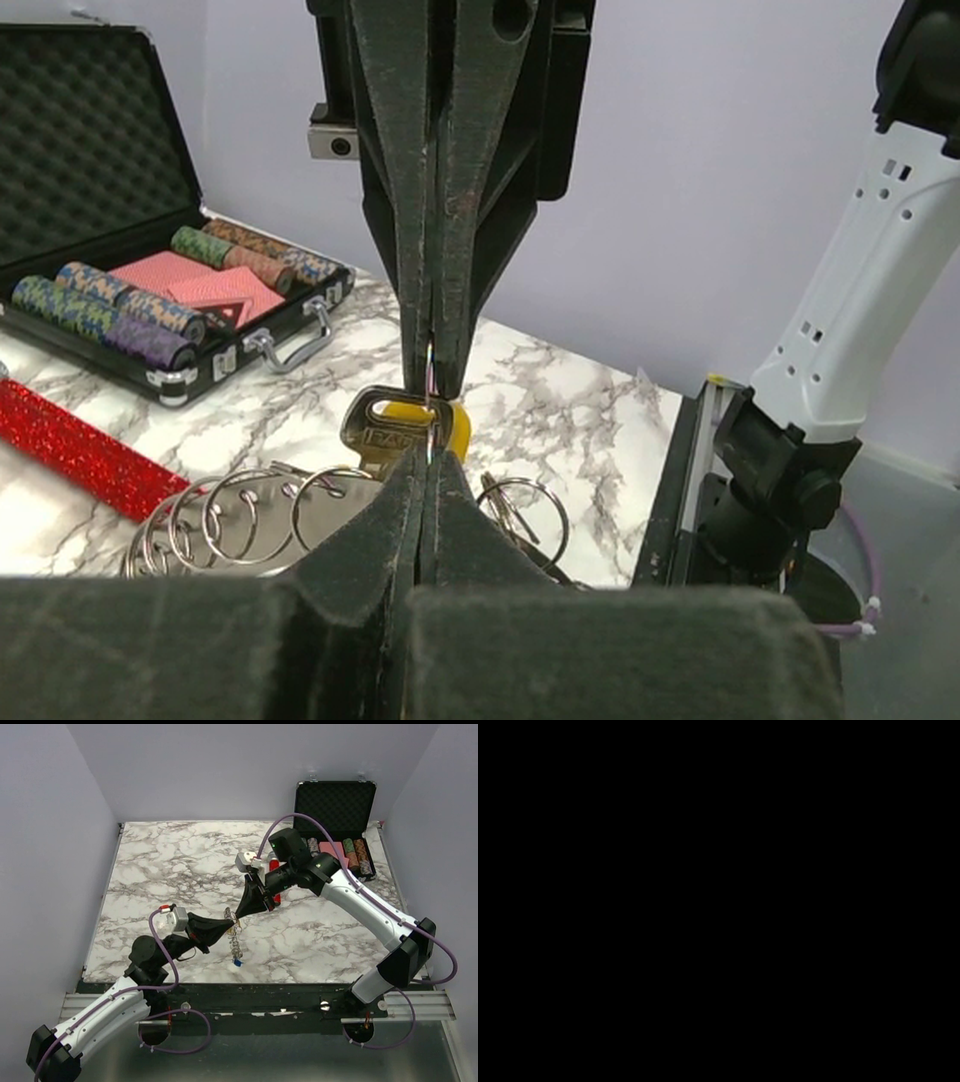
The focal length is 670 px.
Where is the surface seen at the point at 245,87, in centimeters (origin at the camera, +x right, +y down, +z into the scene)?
(-30.6, -35.5, 87.3)

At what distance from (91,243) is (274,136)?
30.1 centimetres

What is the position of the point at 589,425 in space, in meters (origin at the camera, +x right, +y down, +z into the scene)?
(0.110, 0.066, 0.675)

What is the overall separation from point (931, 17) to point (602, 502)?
39.2cm

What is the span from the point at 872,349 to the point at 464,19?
375 millimetres

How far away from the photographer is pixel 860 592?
55.3cm

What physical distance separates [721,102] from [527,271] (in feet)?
0.915

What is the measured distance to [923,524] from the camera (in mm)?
657

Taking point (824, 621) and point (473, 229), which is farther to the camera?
point (824, 621)

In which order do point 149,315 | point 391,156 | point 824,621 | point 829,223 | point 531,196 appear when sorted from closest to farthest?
1. point 391,156
2. point 531,196
3. point 824,621
4. point 149,315
5. point 829,223

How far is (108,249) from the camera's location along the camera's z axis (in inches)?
26.99

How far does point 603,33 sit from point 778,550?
1.734 ft

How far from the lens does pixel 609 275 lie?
31.71 inches

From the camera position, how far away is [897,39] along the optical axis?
372 mm

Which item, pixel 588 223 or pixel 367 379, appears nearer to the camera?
pixel 367 379

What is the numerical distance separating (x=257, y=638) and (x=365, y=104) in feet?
0.525

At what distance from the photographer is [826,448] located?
450 mm

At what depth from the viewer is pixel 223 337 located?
23.88 inches

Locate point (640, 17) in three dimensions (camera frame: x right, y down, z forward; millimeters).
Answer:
(162, -343, 688)

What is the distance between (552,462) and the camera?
0.607 meters

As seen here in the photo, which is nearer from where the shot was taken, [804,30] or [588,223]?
[804,30]

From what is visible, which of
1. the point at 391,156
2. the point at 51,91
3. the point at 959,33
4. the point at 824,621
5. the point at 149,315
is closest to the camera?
the point at 391,156

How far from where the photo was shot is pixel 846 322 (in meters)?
0.414
